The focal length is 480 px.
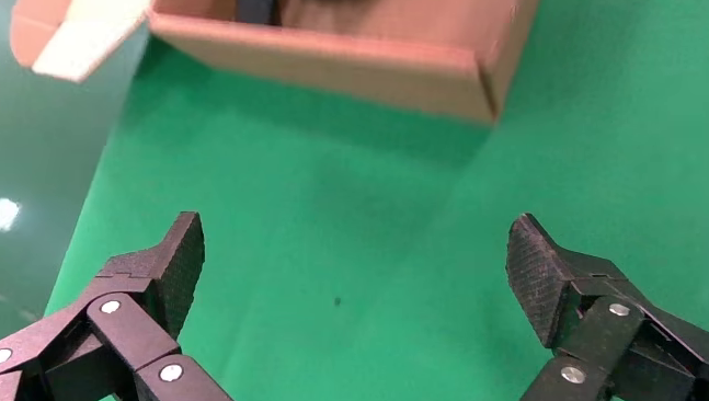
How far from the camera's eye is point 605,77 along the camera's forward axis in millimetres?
201

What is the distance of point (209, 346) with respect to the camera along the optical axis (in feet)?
0.819

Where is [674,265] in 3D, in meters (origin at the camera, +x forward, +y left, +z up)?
(0.183, -0.119, -0.024)

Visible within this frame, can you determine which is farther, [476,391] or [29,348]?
[476,391]

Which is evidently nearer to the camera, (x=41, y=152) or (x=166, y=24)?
(x=166, y=24)

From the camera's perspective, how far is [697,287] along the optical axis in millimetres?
179

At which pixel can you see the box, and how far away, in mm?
(376, 71), 201 mm

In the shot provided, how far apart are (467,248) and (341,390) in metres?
0.088

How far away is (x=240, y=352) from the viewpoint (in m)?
0.243

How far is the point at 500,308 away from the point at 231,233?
0.461ft

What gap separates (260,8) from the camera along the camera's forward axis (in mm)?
254

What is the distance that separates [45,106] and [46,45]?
5.0cm

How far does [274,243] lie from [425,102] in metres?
0.103

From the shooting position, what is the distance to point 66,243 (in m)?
0.317

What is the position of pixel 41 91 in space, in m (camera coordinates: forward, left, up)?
(0.353, 0.242, 0.084)

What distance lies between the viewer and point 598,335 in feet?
0.318

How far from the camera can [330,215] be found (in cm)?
23.6

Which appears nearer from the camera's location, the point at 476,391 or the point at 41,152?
the point at 476,391
